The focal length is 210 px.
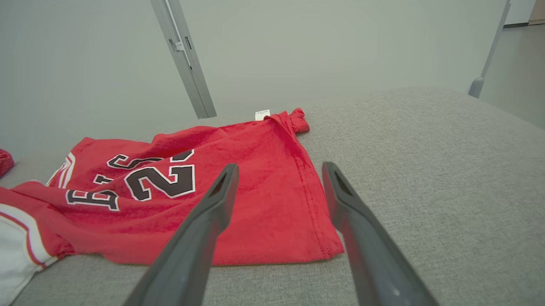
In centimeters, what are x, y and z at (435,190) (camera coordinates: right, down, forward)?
(16.1, 3.7, 20.2)

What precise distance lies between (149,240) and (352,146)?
0.25 m

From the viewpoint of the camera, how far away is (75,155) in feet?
1.09

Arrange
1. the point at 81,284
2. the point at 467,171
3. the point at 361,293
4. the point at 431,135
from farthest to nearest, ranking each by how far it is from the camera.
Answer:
the point at 431,135 > the point at 467,171 > the point at 81,284 > the point at 361,293

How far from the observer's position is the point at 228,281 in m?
0.16

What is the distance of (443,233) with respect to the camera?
0.17 m

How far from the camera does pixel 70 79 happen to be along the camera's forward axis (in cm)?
66.9

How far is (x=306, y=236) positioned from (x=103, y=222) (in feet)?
0.69

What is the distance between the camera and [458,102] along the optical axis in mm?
344

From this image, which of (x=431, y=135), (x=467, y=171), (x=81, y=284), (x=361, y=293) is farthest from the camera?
(x=431, y=135)

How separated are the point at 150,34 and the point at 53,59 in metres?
0.34

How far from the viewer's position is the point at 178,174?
25.0cm

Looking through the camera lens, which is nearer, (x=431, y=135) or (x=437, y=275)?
(x=437, y=275)

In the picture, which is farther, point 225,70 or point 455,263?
point 225,70

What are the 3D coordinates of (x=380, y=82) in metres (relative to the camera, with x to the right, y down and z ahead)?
(0.367, -0.239, 0.705)

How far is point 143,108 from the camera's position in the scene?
73.8cm

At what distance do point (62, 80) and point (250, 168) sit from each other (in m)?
0.84

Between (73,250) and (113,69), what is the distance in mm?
664

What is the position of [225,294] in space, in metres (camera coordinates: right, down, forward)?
(-0.035, 0.108, 0.157)

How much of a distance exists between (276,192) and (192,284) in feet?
0.55

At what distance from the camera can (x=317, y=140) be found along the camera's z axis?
0.966 feet

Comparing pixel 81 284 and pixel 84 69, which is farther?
pixel 84 69

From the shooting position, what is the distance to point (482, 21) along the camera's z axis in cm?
59.8
